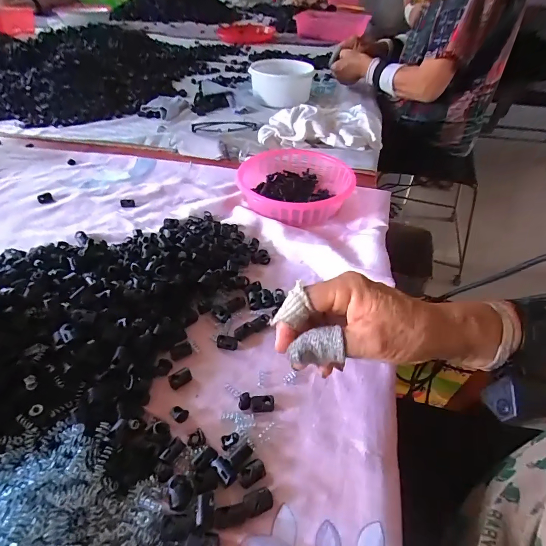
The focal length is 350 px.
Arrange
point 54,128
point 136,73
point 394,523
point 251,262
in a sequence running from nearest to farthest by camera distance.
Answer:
point 394,523, point 251,262, point 54,128, point 136,73

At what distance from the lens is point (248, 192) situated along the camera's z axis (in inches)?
18.96

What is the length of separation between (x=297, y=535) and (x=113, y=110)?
2.912ft

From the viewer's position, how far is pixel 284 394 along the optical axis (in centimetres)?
30.7

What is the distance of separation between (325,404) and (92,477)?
18.1 cm

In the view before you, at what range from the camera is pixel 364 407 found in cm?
29.4

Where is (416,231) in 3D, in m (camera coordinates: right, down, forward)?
(0.418, -0.121, 1.012)

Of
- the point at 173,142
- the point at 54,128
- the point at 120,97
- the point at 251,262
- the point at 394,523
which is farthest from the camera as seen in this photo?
the point at 120,97

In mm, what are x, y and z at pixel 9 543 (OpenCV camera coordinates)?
(-149, 153, 197)

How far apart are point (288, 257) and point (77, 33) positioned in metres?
1.134

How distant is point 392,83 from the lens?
0.896m

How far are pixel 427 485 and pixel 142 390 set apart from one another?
0.360 metres

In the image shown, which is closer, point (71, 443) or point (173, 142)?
point (71, 443)

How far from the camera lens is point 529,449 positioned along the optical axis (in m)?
0.307

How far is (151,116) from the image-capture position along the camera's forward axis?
0.800m

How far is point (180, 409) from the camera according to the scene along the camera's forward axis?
292mm

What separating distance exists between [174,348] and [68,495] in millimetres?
134

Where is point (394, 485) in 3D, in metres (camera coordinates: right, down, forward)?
(0.090, 0.158, 0.258)

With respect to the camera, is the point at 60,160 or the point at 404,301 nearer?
the point at 404,301

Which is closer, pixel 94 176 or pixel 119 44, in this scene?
pixel 94 176

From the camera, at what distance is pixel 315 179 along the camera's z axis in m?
0.582

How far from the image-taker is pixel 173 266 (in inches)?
14.80

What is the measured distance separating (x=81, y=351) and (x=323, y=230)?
32.9 centimetres
